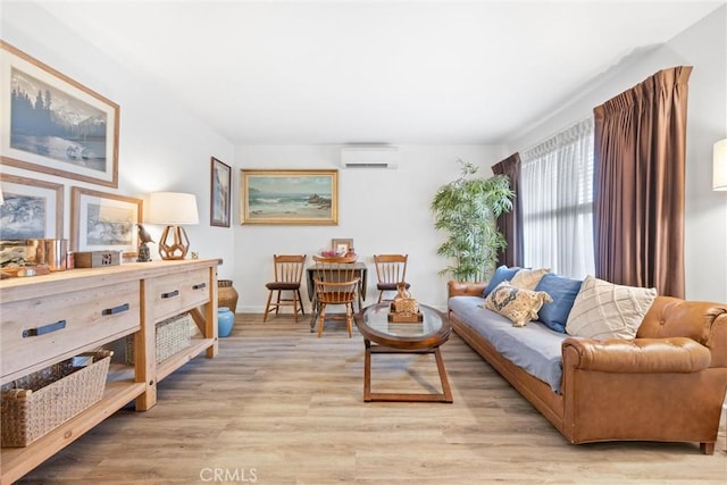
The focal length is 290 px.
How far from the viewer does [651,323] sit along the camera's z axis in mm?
1752

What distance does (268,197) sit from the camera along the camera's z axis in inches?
173

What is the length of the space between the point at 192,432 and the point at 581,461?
81.5 inches

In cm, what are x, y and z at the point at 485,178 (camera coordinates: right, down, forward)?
(185, -96, 443)

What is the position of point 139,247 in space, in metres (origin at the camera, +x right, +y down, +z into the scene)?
(-1.86, 0.04, 2.42)

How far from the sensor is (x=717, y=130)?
177cm

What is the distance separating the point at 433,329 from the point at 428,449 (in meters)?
0.74

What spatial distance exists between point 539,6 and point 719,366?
2.17 m

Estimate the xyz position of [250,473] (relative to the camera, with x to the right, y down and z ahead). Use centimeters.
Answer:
(-54, 109, 138)

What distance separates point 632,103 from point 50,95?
391 centimetres

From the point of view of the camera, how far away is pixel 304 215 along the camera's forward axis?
173 inches

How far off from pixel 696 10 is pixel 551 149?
1463 millimetres

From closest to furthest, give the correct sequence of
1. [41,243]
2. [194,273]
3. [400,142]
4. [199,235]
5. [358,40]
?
[41,243] < [358,40] < [194,273] < [199,235] < [400,142]

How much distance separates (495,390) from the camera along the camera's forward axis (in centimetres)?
213

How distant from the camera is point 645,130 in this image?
6.70ft

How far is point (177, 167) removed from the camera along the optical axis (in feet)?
9.89

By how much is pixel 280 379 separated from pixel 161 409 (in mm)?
762

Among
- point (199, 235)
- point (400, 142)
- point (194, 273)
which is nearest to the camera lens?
point (194, 273)

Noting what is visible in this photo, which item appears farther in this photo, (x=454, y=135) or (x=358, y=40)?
(x=454, y=135)

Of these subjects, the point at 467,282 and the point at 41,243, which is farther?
the point at 467,282

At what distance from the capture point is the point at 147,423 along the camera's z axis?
1747 millimetres

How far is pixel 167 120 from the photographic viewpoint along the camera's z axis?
2859 mm

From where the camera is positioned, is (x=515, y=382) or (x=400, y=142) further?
(x=400, y=142)
